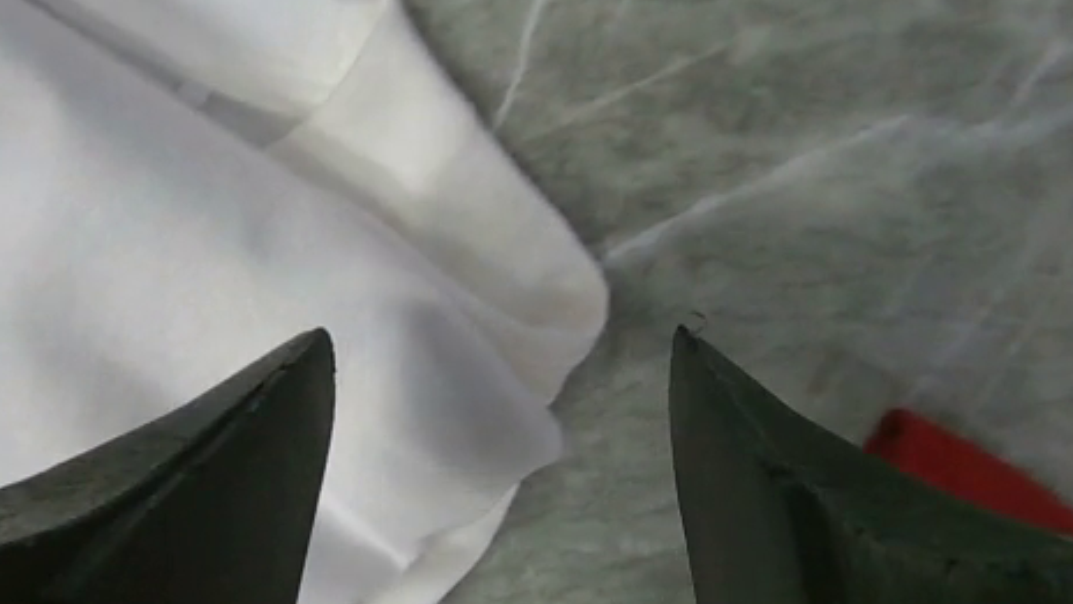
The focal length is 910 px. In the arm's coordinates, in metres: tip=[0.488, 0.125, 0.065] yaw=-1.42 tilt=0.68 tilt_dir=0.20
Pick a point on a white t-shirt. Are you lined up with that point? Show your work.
White t-shirt: at (19, 239)
Going straight down, the gripper lands at: (515, 286)
Error right in the image ≈ -0.098 m
Error up in the image ≈ 0.013 m
Image right, in the arm's axes = (cos(yaw), sin(yaw)) = (cos(-1.42), sin(-1.42)) = (0.150, -0.989)
Image up, in the arm's axes = (-sin(yaw), cos(yaw)) = (0.989, 0.150)
Move = error right × image right + error up × image up = -0.098 × (0.150, -0.989) + 0.013 × (0.989, 0.150) = (-0.002, 0.099) m
New position = tip + move = (0.488, 0.125) + (-0.002, 0.099) = (0.486, 0.224) m
Length of the move = √((-0.002)² + 0.099²) = 0.099 m
Lined up (within 0.02 m)? 0.099 ≥ 0.02, so no
